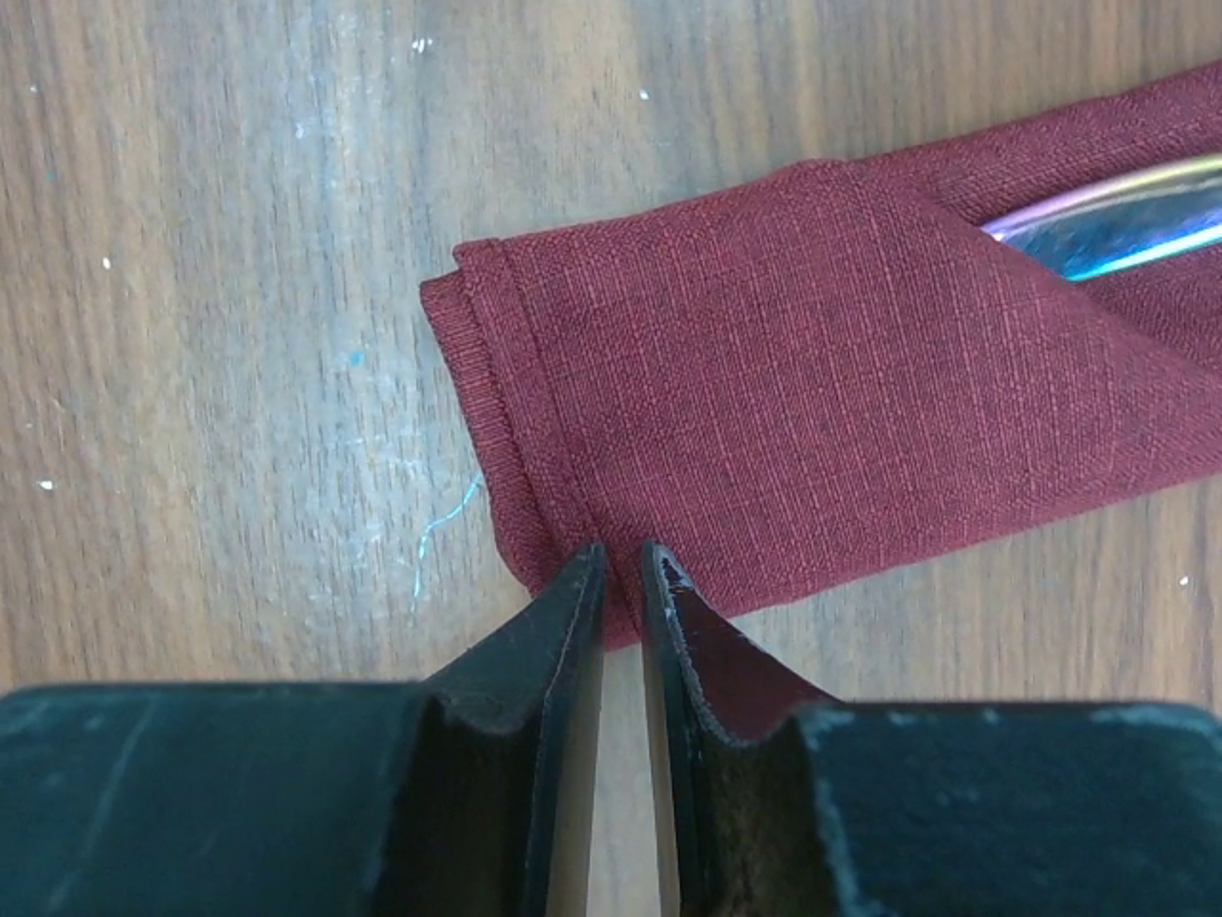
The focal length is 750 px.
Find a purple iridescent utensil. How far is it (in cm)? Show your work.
Location: (1152, 214)
Edges: (1098, 181), (1122, 268)
Size in pixels = √((1122 - 1098)² + (268 - 181)²) = 90 px
Actual size ≈ 1.9 cm
Depth = focal length · actual size / size in pixels = 750 · 1.9 / 90 = 15.8 cm
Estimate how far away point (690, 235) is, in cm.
14.9
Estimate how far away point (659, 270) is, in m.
0.147
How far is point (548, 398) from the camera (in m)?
0.147
